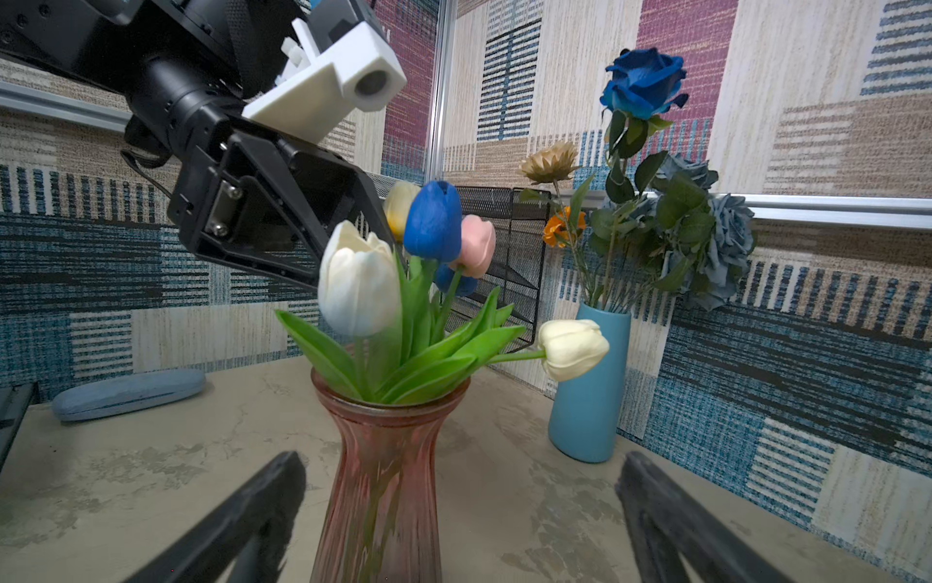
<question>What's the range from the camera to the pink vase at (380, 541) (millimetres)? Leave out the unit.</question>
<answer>197</answer>
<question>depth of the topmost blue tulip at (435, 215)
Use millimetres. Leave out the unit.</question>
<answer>179</answer>
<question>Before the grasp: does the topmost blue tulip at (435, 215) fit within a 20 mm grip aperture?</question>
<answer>No.</answer>
